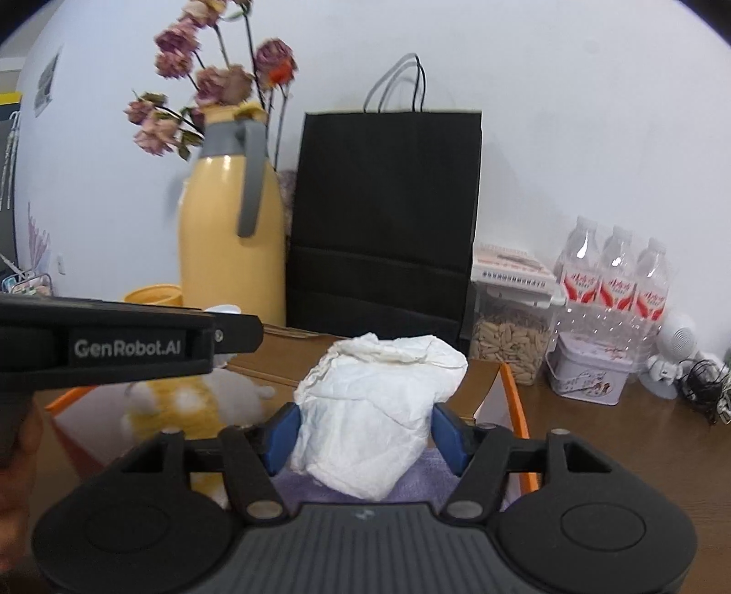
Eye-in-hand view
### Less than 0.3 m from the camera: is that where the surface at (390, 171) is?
no

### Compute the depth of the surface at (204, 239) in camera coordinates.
~0.343 m

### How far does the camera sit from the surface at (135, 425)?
~0.167 m

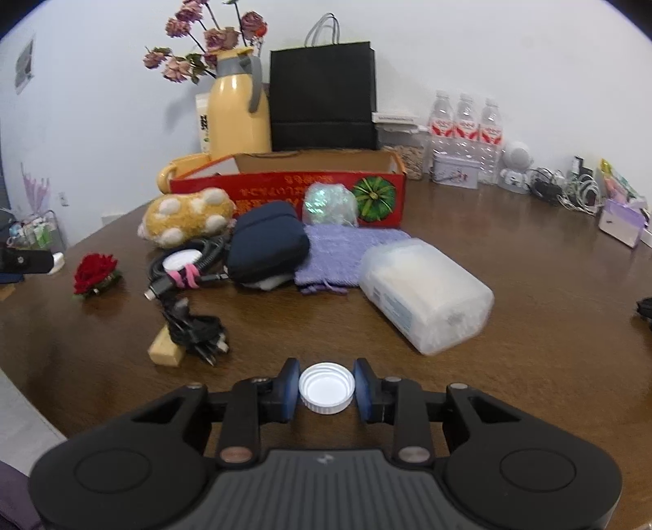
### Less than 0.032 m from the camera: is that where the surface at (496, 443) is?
no

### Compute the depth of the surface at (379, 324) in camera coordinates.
~0.218 m

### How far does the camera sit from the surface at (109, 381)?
~0.168 m

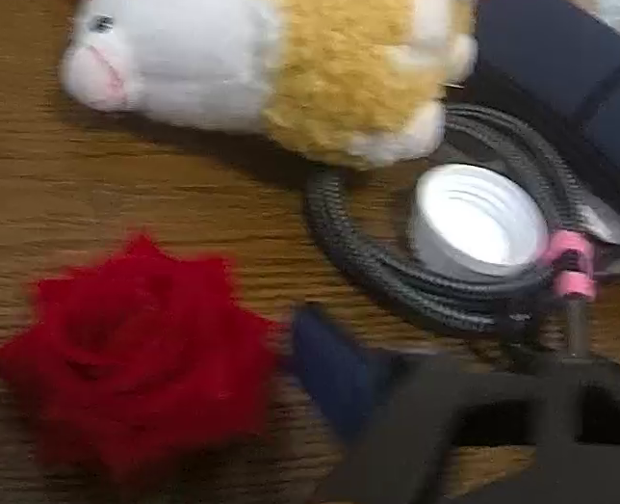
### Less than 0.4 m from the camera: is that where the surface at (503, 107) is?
yes

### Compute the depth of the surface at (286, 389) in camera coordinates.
~0.177 m

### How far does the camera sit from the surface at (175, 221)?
~0.206 m

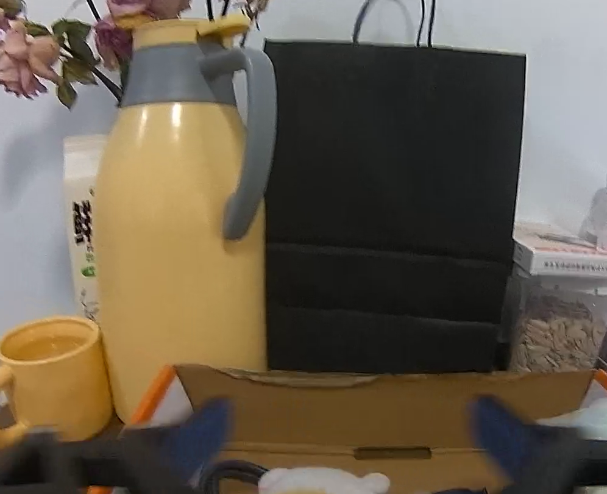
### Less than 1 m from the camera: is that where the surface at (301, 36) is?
yes

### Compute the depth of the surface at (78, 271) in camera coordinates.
~0.404 m

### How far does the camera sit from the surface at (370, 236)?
~0.429 m

